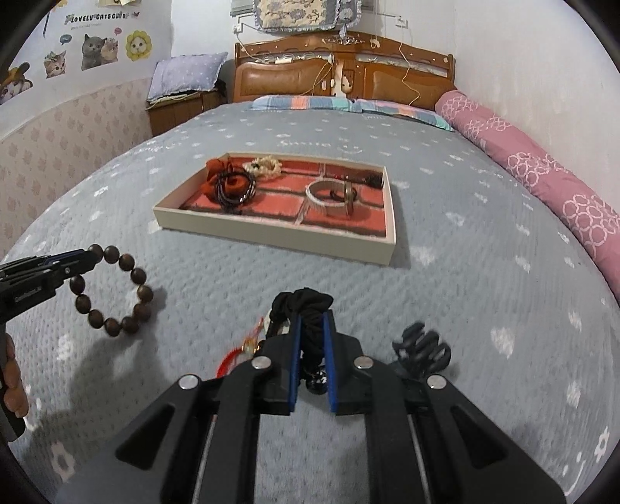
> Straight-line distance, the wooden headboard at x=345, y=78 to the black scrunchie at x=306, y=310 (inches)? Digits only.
73.8
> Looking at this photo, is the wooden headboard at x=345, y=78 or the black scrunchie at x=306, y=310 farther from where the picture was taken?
wooden headboard
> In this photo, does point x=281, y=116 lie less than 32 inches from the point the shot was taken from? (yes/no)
No.
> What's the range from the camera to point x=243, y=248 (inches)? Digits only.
11.0
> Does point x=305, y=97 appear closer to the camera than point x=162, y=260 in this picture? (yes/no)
No.
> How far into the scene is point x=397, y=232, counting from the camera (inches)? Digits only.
12.4
